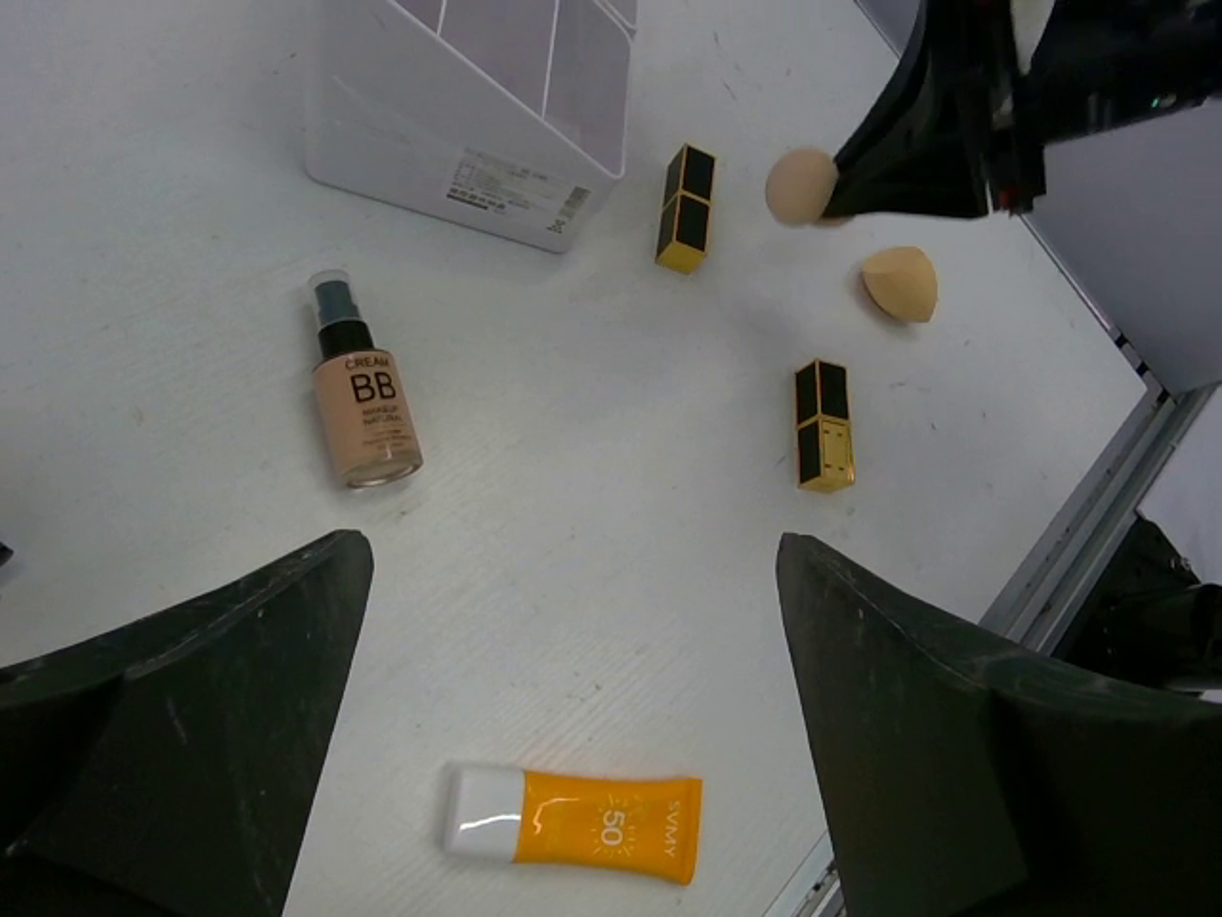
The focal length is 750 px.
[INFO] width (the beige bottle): 3.4 cm
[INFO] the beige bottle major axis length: 10.1 cm
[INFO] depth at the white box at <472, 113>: 31.7 cm
